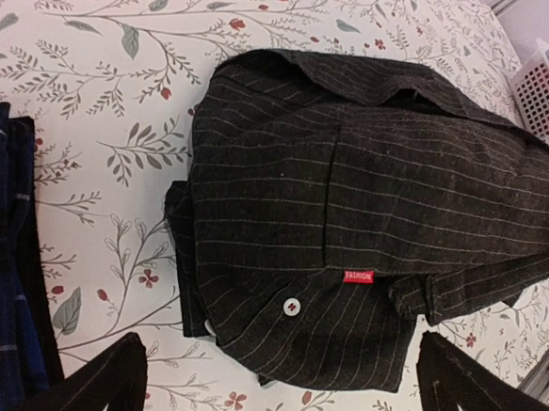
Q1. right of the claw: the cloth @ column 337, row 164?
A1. yes

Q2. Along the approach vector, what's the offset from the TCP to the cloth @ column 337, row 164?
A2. About 91 millimeters, forward only.

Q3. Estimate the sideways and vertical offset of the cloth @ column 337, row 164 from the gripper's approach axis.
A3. Move 28 millimeters right and 30 millimeters up.

